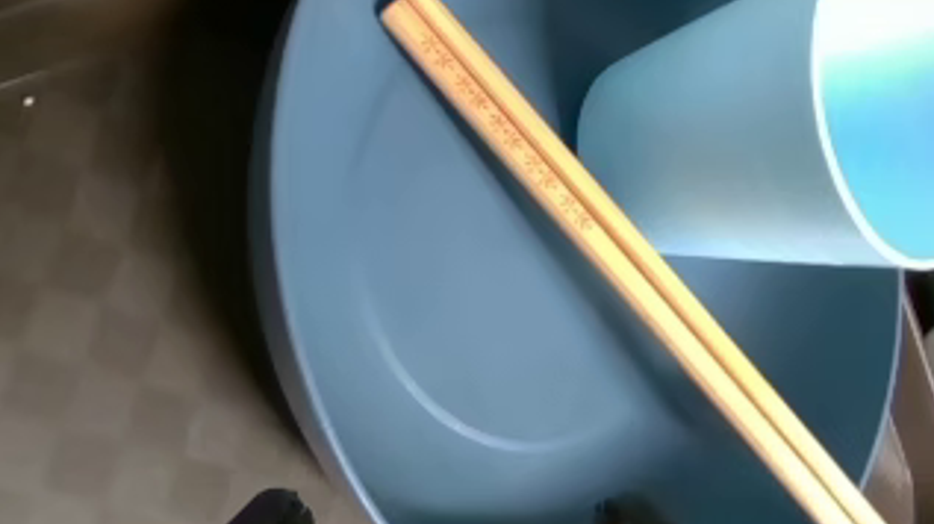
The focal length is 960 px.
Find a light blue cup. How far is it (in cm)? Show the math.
Position in the image: (785, 133)
Endpoints: (731, 1), (856, 264)
Size in pixels = √((856 − 731)² + (264 − 1)²) = 291 px
Actual size ≈ 6.7 cm
Distance = focal length × actual size / size in pixels = 960 × 6.7 / 291 = 22.1 cm
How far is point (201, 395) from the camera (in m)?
0.201
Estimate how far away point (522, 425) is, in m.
0.248
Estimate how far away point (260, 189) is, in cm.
17.3
